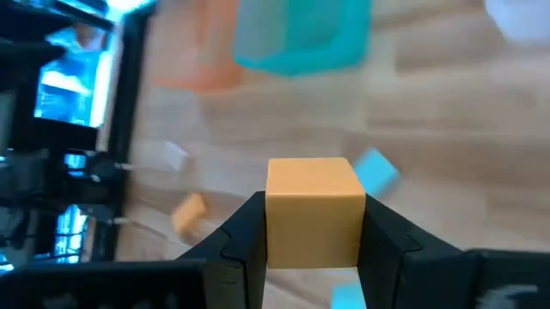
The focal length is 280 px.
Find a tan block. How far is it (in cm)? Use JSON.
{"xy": [314, 192], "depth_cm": 8.4}
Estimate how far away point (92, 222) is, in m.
0.639
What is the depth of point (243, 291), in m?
0.066
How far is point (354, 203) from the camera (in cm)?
8.4
